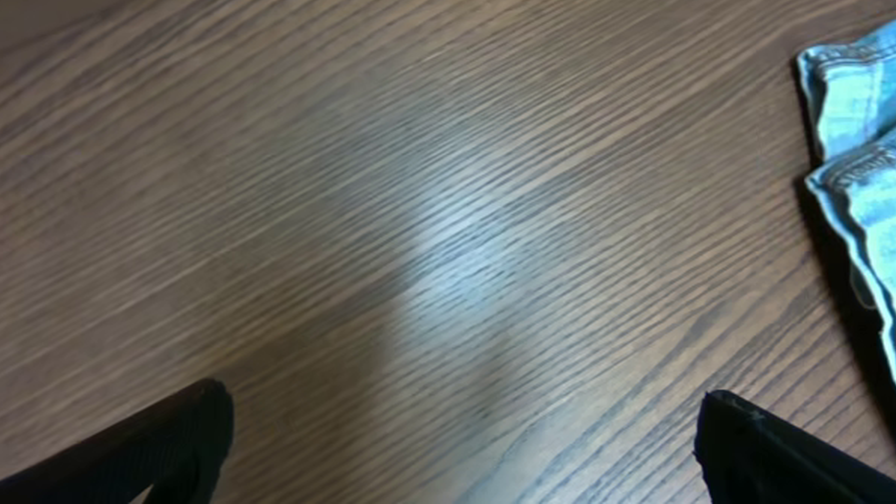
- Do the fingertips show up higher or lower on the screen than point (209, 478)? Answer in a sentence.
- The fingertips are higher in the image.
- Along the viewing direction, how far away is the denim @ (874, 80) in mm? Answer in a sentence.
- From the viewpoint of this photo, the denim @ (874, 80) is 249 mm away.
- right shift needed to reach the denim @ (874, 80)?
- Yep.
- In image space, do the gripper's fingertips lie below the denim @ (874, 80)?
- Yep.
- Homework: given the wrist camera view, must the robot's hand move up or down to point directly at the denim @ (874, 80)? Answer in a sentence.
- Judging by the wrist camera, the tool tip reaches alignment with the denim @ (874, 80) by moving up.
